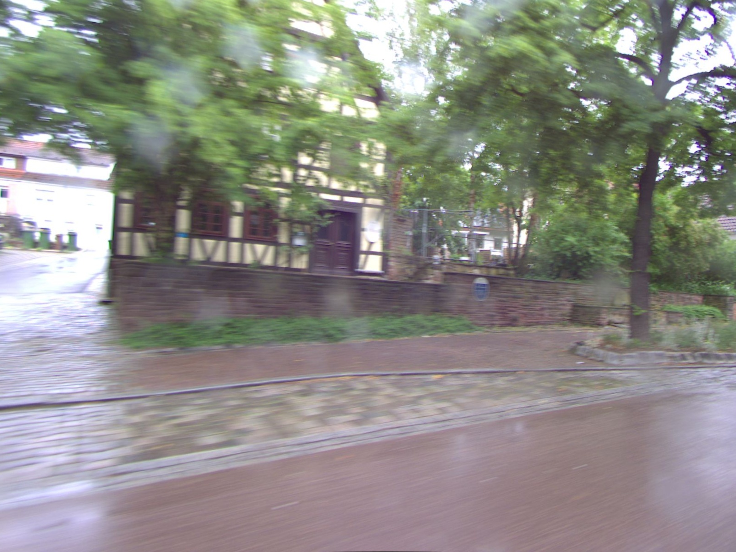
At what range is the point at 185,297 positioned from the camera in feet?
30.9

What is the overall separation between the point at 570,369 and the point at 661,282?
1261 cm

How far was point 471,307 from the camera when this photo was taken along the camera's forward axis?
41.7ft

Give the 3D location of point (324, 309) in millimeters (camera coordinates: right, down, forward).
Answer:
(-1012, 760, 10721)

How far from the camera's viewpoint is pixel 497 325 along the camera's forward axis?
40.4ft

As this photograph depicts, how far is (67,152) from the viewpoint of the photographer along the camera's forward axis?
34.2ft

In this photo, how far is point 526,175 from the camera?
355 inches

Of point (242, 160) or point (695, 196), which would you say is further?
point (695, 196)

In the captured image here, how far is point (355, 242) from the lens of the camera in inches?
617

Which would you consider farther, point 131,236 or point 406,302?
point 131,236

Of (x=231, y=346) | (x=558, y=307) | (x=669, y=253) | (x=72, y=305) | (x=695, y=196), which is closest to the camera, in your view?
(x=231, y=346)

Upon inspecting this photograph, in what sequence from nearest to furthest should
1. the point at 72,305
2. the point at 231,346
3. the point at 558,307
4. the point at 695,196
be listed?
the point at 231,346, the point at 72,305, the point at 695,196, the point at 558,307

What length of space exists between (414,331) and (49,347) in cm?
701

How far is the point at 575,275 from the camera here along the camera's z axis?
16.7 m

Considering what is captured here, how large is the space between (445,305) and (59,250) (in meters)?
23.2

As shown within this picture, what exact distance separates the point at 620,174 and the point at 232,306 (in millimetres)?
9834

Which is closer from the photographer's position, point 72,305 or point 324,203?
point 72,305

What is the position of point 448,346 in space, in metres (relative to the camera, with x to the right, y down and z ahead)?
(1.62, 1.36, 9.06)

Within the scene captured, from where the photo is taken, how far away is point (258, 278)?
10016 millimetres

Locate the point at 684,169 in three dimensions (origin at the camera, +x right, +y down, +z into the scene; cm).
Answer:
(791, -257, 1099)

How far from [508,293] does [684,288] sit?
1024 centimetres

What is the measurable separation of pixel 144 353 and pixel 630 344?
8.84 meters

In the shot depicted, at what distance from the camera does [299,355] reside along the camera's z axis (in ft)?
26.0
